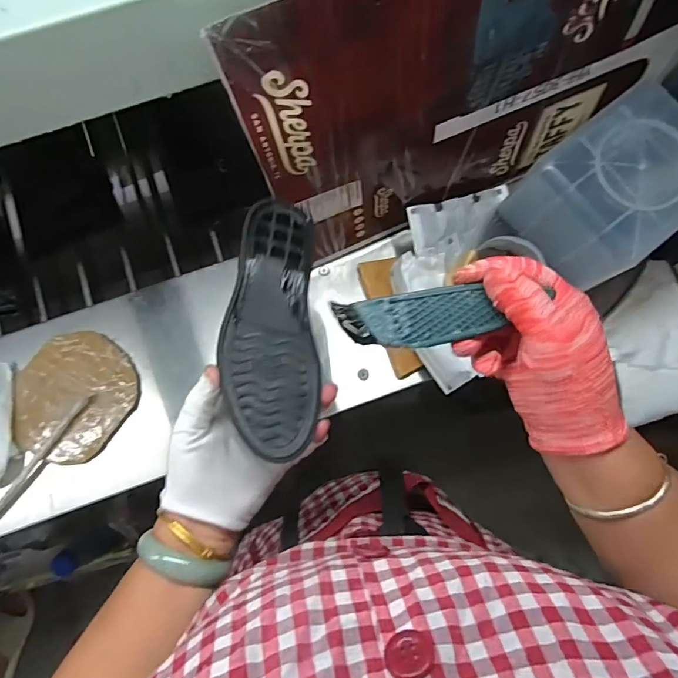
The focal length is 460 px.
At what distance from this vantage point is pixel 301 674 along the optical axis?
215 millimetres

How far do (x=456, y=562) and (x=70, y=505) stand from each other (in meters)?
0.50

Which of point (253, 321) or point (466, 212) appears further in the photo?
point (466, 212)

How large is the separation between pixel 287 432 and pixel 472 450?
50.8cm

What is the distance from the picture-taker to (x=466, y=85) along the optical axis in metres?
0.41

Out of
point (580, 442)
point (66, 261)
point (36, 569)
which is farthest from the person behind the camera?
point (36, 569)

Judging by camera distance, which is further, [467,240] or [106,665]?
[467,240]

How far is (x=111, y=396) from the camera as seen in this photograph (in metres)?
0.56

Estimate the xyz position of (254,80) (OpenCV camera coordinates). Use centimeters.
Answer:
(-6.4, -19.5, 34.4)

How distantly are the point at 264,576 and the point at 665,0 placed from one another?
58.1cm

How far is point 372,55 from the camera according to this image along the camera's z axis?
35.1cm

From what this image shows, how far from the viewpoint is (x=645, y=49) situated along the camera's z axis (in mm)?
463

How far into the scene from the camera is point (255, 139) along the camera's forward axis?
386mm

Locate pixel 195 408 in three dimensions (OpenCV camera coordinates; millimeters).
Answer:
(-102, 49, 327)

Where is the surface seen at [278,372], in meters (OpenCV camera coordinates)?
(-0.047, 0.026, 0.354)

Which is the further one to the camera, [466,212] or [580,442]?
[466,212]

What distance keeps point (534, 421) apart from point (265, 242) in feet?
0.78

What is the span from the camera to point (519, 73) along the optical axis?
0.42 m

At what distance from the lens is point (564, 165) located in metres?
0.42

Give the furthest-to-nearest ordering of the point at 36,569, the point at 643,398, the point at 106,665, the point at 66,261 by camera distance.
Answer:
the point at 36,569
the point at 66,261
the point at 643,398
the point at 106,665

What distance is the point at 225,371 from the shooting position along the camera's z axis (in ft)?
1.11

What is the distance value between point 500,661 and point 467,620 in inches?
0.88

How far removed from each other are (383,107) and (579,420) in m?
0.31
